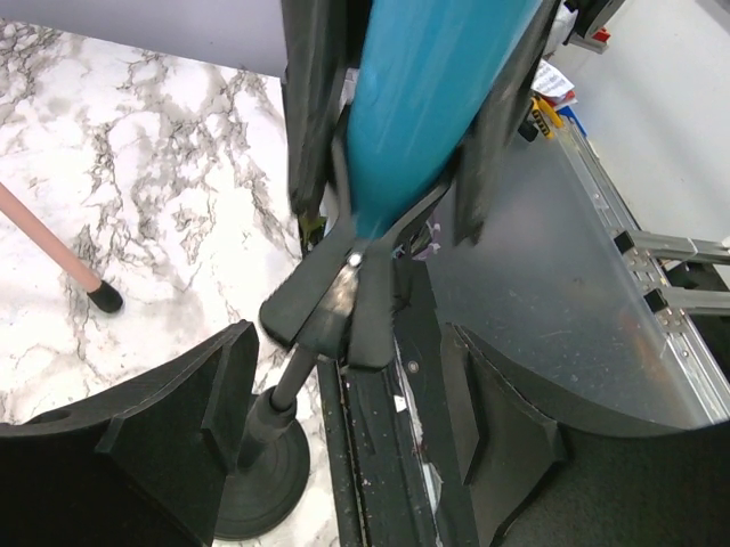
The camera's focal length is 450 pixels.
The rose-gold tripod leg near (99, 291) sits 0.305 m from the gripper's fingertips.
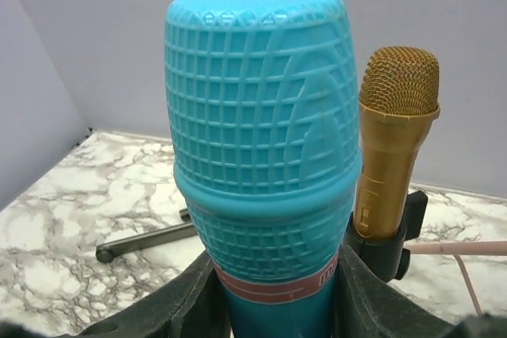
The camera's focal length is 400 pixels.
The blue microphone near (261, 75) sits 0.089 m from the gripper's fingertips.
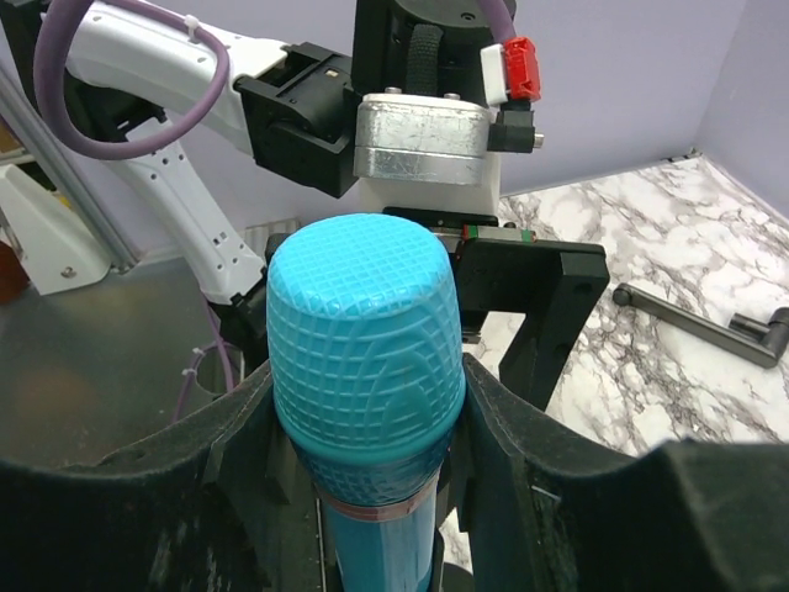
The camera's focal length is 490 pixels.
The blue microphone near (365, 342) sits 0.062 m from the gripper's fingertips.
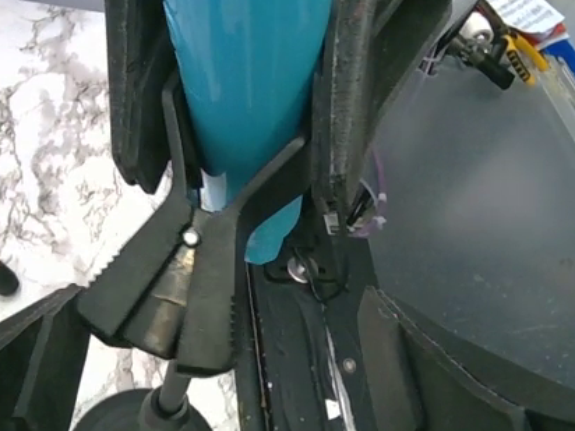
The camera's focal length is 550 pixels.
The rose-gold tripod leg near (0, 276) sits 0.320 m from the gripper's fingertips.
